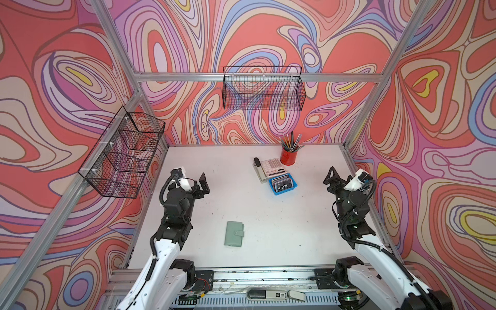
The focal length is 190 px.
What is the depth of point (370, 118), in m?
1.066
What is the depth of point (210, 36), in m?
0.825
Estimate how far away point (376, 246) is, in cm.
53.5
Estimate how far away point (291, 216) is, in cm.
92.6
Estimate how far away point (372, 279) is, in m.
0.570
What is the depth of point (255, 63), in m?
0.907
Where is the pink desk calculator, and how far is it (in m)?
(274, 167), 1.101 m
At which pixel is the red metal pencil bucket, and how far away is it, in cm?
(287, 157), 107.7 cm
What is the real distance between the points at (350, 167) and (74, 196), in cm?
129.3
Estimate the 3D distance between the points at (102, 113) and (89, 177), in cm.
26.8
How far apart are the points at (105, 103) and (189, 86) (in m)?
0.383
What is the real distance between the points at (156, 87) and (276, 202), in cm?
85.9
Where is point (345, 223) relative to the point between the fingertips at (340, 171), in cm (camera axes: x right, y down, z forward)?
-6.5, 16.1, -16.5
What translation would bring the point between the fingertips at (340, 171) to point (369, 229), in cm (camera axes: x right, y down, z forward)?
0.2, 17.5, -18.0
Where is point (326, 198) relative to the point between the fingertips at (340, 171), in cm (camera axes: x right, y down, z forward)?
2.8, 15.2, 21.8
